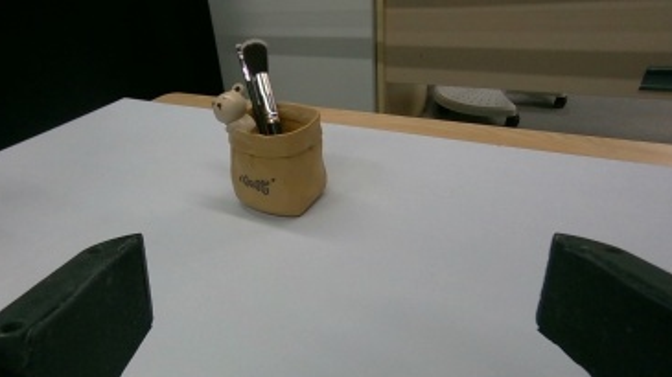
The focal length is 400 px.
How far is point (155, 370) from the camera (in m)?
0.231
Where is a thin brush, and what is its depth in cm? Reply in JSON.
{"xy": [254, 46], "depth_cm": 34.3}
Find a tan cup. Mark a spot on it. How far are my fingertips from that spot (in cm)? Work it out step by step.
Where the fingertips would meet: at (338, 243), depth ≈ 11.2 cm
Tan cup: at (278, 171), depth ≈ 31.6 cm
Forward = object depth - fingertip depth = 31.6 - 11.2 = 20.4 cm
Right of the fingertips ≈ -3.1 cm
Down from the fingertips ≈ -4.5 cm
Distance = sqrt(forward^2 + right^2 + down^2) = sqrt(20.4^2 + (-3.1)^2 + (-4.5)^2) = 21.1 cm
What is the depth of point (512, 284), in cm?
25.5
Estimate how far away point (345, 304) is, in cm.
25.7
